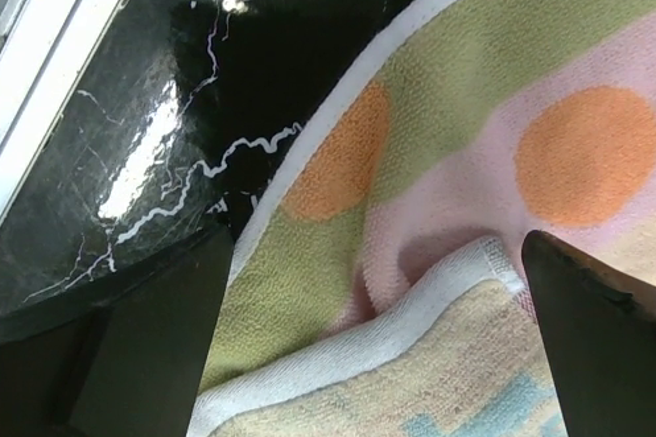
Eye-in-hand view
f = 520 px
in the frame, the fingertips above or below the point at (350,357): above
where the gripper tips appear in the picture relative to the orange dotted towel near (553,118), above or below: below
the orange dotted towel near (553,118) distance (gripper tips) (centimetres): 6.1
